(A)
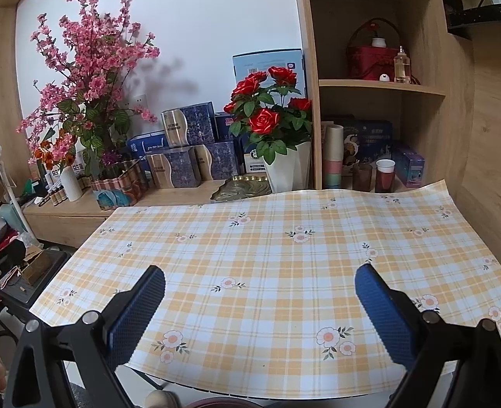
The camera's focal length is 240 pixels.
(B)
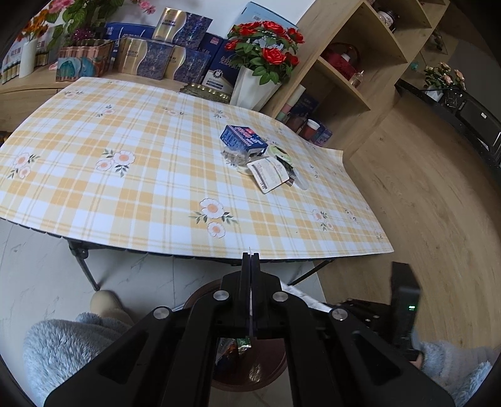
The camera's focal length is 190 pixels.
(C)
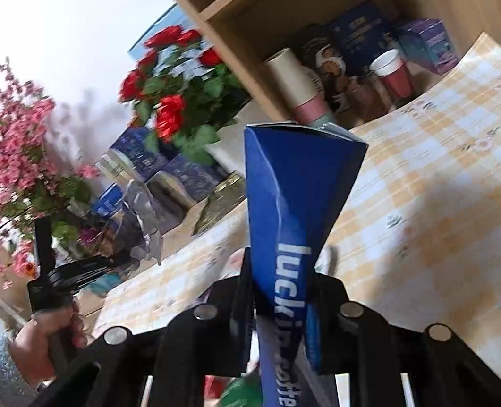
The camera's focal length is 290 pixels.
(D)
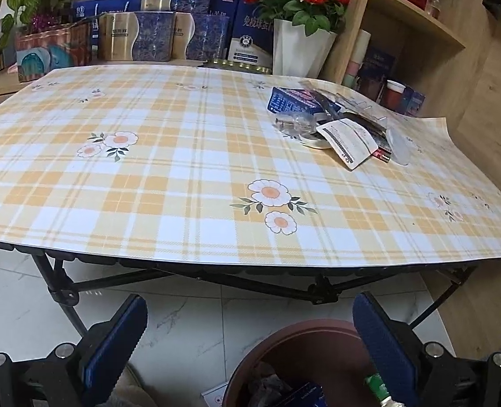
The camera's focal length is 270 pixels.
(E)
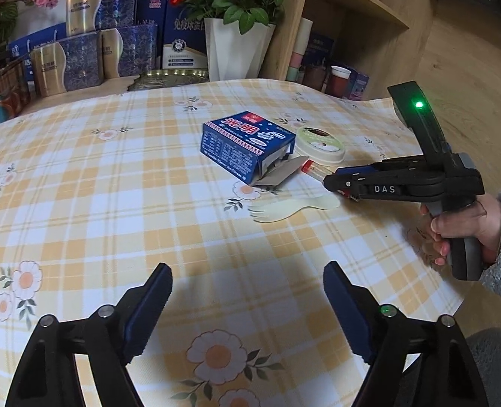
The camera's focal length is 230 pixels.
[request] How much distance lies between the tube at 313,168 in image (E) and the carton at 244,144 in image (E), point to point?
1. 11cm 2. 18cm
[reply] 1
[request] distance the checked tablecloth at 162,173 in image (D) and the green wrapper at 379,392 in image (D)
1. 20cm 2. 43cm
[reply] 2
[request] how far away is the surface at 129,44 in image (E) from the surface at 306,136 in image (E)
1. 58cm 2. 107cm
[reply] 1
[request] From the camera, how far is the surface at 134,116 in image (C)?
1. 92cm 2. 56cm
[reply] 2
